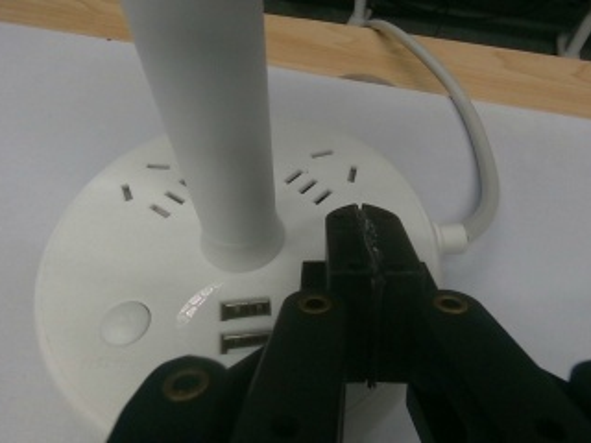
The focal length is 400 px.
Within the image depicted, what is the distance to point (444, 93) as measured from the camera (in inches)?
9.59

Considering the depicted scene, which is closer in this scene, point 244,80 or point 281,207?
point 244,80

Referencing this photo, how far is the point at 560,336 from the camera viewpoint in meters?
0.131

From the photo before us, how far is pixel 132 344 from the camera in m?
0.102

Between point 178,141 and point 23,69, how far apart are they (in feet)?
0.656

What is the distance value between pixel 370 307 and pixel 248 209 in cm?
3.9

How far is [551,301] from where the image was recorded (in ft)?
0.454

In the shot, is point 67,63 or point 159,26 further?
point 67,63

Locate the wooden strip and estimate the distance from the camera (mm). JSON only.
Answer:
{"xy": [527, 78], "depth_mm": 257}

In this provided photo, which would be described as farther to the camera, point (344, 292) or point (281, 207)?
point (281, 207)

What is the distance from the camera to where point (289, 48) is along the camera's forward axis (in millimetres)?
275

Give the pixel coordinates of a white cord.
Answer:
(479, 139)

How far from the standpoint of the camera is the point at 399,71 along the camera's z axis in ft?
0.856

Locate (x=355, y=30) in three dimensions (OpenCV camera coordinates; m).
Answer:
(0.044, -0.140, 0.291)

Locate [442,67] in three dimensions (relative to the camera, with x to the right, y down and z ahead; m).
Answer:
(0.082, -0.086, 0.218)

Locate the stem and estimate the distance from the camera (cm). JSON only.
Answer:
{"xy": [209, 119], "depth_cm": 7.5}

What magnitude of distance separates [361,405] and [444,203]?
11.0 centimetres

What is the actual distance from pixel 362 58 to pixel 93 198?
206mm

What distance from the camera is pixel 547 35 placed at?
4.982 ft

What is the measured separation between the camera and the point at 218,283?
111 mm
